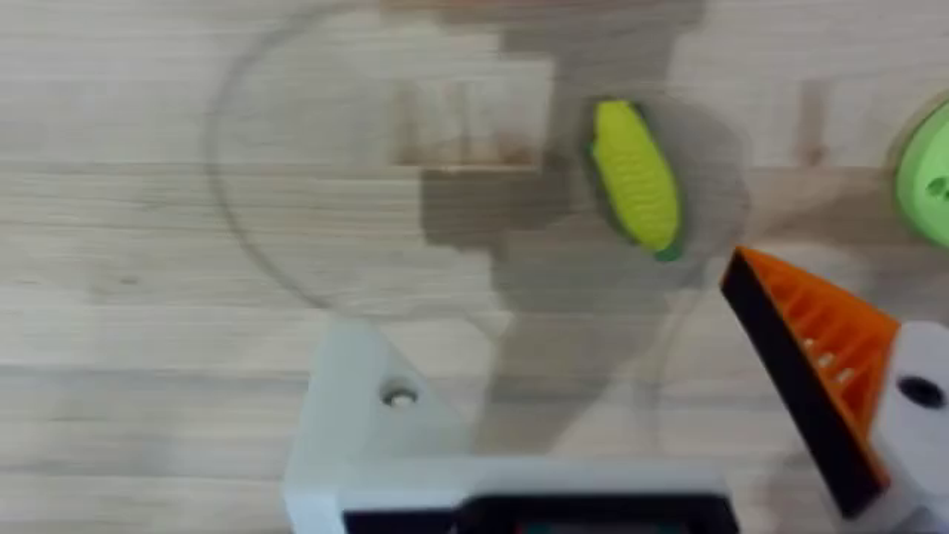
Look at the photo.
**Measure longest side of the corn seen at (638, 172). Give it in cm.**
10.0 cm

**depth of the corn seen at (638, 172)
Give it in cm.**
29.1 cm

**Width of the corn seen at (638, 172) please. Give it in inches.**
1.5 in

